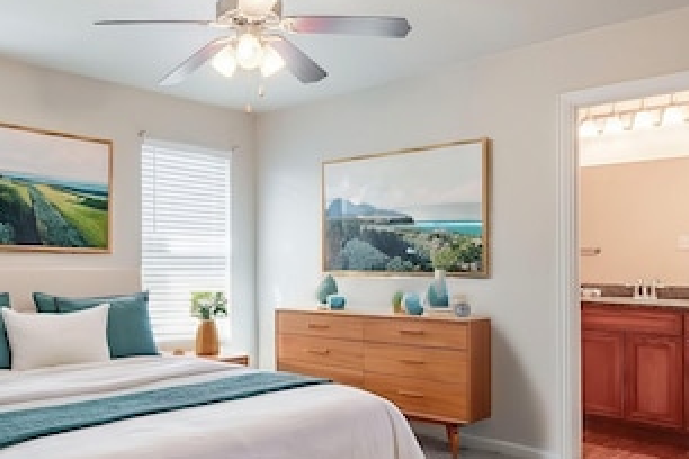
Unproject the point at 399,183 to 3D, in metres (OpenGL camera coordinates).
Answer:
(0.37, 0.34, -5.24)

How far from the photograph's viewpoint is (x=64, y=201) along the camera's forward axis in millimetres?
4530

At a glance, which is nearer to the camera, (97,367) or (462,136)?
(97,367)

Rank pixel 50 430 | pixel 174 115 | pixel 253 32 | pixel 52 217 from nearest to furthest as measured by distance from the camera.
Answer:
pixel 50 430 < pixel 253 32 < pixel 52 217 < pixel 174 115

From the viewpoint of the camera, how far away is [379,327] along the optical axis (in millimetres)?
4728

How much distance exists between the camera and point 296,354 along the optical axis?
16.8ft

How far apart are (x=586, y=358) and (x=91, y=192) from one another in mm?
4056

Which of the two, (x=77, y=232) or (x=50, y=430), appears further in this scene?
(x=77, y=232)

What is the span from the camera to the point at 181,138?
17.8 feet

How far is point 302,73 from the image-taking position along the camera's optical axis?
3.30 meters

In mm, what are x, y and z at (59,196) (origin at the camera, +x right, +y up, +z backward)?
(-2047, 241, -4507)

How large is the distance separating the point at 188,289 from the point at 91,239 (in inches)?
41.0

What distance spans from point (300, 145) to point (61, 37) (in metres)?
2.40

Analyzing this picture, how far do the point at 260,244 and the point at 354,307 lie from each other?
1174 mm

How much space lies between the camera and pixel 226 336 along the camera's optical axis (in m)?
5.77

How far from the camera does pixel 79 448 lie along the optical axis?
2184 millimetres

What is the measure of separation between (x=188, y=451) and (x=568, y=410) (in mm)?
2804

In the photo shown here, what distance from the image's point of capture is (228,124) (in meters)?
5.89

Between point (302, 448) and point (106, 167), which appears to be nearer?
point (302, 448)

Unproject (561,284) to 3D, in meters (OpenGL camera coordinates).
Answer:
(1.29, -0.36, -4.49)

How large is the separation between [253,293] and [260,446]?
11.1 ft

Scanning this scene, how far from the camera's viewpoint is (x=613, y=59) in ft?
14.3

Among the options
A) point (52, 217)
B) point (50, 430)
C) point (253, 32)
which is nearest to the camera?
point (50, 430)
